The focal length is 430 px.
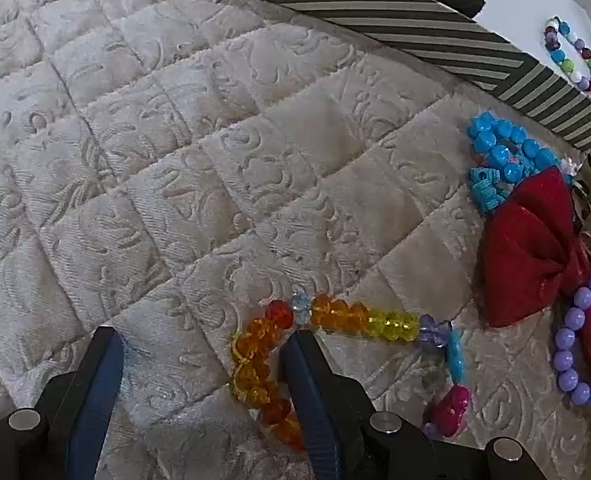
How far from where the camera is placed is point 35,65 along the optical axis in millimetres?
134

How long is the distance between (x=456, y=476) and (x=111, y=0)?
0.206 m

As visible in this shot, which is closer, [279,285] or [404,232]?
[279,285]

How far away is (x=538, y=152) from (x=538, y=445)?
0.439ft

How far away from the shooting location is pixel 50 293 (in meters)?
0.110

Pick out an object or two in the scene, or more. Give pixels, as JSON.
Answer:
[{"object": "rainbow bead bracelet", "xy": [347, 312]}]

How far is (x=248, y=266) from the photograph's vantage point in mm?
133

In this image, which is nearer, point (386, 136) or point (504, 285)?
point (504, 285)

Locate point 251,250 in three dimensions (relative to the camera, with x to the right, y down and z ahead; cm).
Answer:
(-1.4, 0.3, 13.5)

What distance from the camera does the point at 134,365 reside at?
0.112 meters

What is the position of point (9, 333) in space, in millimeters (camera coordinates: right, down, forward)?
(-82, 28, 103)

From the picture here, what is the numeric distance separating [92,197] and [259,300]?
6.2 centimetres

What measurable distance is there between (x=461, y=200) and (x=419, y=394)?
0.266ft

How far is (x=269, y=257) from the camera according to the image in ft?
0.446

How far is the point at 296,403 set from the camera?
10.7 centimetres

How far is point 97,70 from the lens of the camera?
14.1 centimetres

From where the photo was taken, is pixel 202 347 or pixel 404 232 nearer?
pixel 202 347

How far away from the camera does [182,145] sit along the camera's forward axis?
0.140 metres
